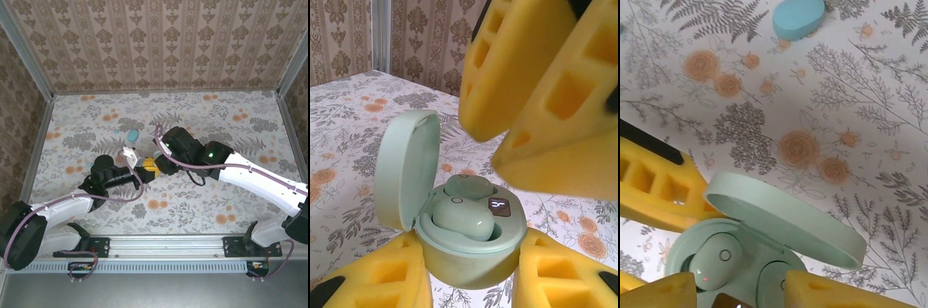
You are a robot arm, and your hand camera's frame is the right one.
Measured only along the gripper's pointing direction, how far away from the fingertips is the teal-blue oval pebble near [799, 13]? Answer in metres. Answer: 0.309
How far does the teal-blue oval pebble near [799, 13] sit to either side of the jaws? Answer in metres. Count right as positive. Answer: 0.069
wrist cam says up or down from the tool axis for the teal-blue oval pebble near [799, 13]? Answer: up
